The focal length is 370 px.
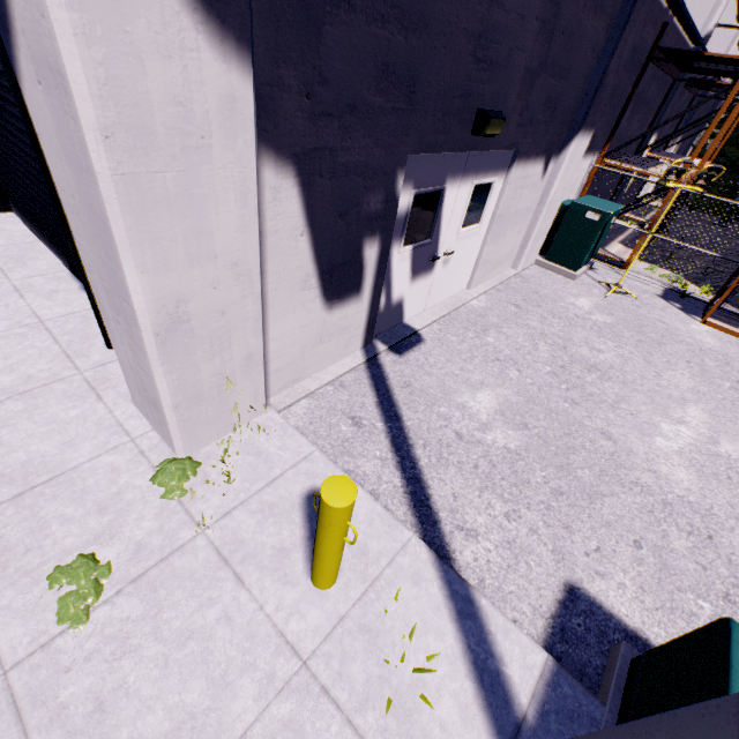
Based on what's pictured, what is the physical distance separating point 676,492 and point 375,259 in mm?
4433

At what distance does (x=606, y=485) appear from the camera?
13.7ft

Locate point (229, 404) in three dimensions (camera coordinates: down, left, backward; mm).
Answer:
(340, 1353, -3562)

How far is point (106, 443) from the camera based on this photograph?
3473 mm

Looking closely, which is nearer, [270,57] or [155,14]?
[155,14]

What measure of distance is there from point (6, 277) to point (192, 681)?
5.97 m

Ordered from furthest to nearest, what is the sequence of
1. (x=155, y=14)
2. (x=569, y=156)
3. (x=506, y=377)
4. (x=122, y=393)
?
(x=569, y=156), (x=506, y=377), (x=122, y=393), (x=155, y=14)

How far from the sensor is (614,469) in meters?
4.40

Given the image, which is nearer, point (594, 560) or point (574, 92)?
point (594, 560)

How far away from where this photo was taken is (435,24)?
10.9 feet

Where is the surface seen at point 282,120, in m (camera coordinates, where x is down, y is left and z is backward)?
(-1.83, 0.64, -2.72)

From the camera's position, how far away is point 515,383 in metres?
5.39

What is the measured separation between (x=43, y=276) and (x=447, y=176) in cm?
594

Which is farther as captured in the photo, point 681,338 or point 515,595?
point 681,338

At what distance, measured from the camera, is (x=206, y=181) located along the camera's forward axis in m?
2.33

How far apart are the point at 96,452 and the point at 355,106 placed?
3.83 m

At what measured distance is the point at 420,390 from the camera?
4.95 metres

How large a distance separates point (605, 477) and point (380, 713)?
135 inches

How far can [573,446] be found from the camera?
4.59m

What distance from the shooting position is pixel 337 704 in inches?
91.3

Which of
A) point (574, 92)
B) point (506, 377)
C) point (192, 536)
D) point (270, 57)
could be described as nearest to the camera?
point (270, 57)

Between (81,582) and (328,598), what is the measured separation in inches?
66.8

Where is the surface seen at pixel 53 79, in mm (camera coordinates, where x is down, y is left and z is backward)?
(-1425, 1550, -1813)
